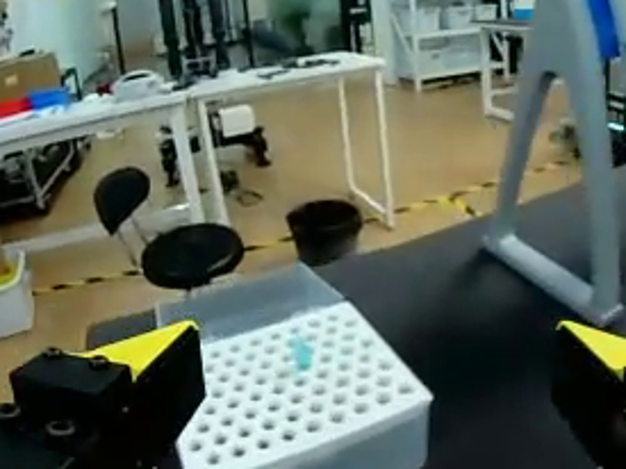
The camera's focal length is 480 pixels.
Prompt: How far is the white tip box near column 306, row 415 from me, looking through this camera?
A: 0.23m
B: 0.12m
C: 0.07m
D: 0.04m
Response: A: 0.23m

Prompt: how far apart point column 433, row 124 and the white tip box near column 306, row 415
A: 3.48m
B: 6.90m
Response: A: 3.48m

Prompt: How much extra depth does point column 483, row 201 have over point column 431, row 369?
A: 3.73m
B: 1.92m
Response: B: 1.92m

Prompt: Which one is closer to the lens, point column 301, row 456 or point column 433, row 124, in this image?
A: point column 433, row 124
B: point column 301, row 456
Response: B: point column 301, row 456

